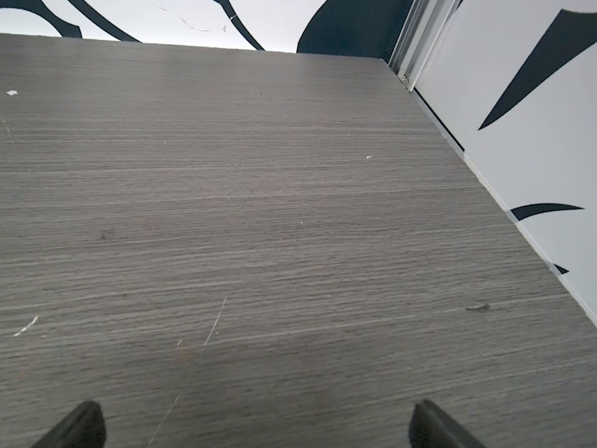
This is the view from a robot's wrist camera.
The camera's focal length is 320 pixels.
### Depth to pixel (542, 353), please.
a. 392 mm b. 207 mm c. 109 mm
b

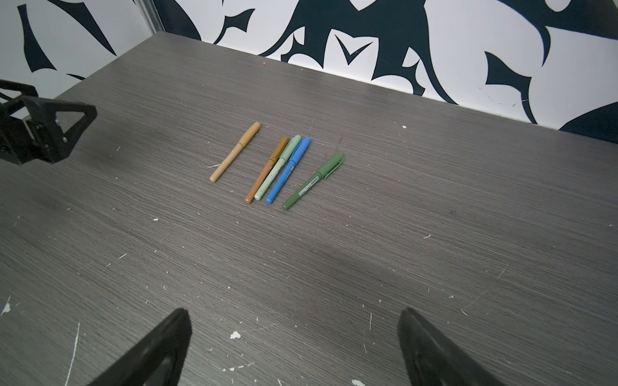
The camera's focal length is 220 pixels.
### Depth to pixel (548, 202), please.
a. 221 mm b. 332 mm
b

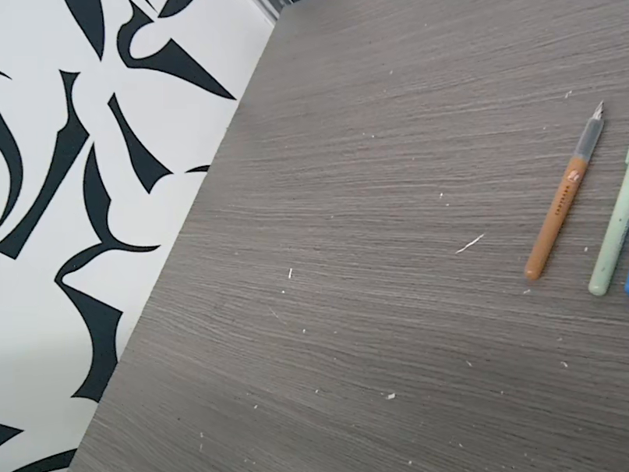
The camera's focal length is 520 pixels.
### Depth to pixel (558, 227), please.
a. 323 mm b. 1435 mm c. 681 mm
a

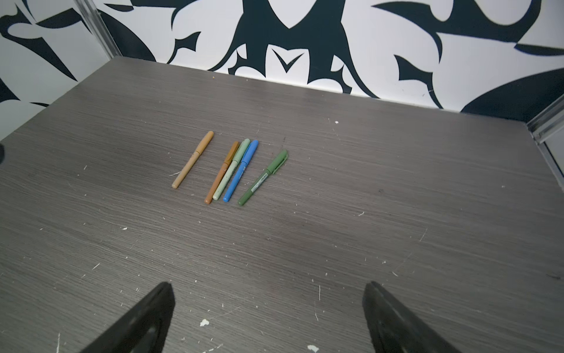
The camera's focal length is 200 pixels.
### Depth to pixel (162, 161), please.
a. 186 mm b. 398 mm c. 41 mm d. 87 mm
b

